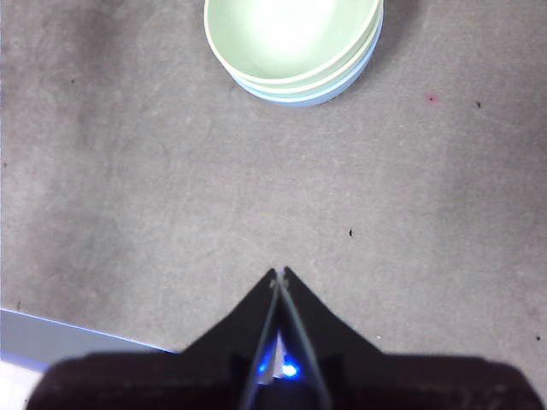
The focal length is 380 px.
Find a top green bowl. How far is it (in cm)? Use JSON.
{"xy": [268, 42], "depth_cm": 37.0}
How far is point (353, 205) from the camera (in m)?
0.33
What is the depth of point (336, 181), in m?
0.34
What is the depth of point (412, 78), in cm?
33.8
